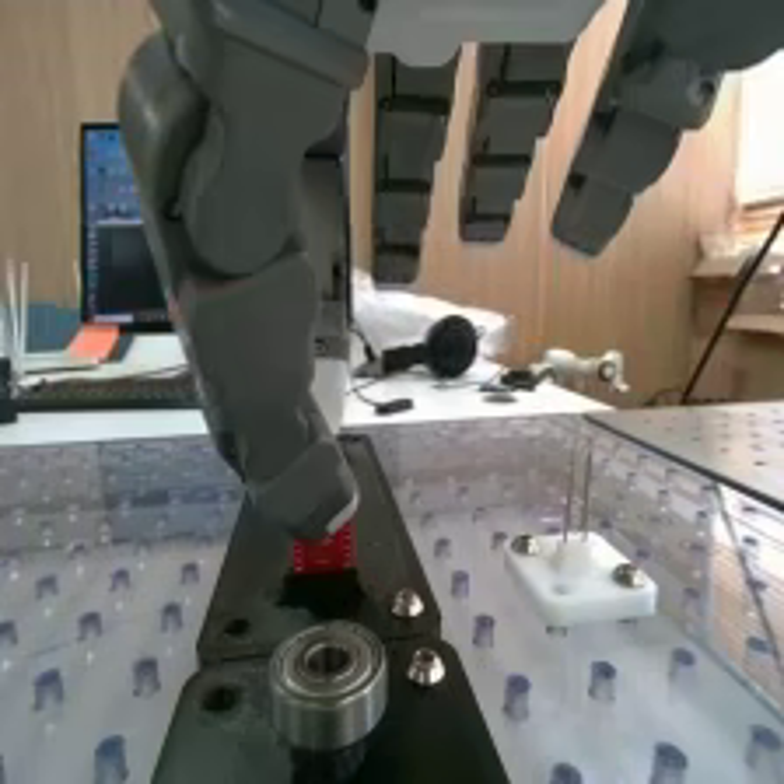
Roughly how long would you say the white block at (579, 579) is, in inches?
I'd put the white block at (579, 579) at 1.6in.
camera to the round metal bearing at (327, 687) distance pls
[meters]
Approximately 0.090m.
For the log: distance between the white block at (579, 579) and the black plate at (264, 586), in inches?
Approximately 4.1in.
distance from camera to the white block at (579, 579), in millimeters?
I'd estimate 157mm.
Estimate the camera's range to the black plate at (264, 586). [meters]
The black plate at (264, 586) sits about 0.154m away.
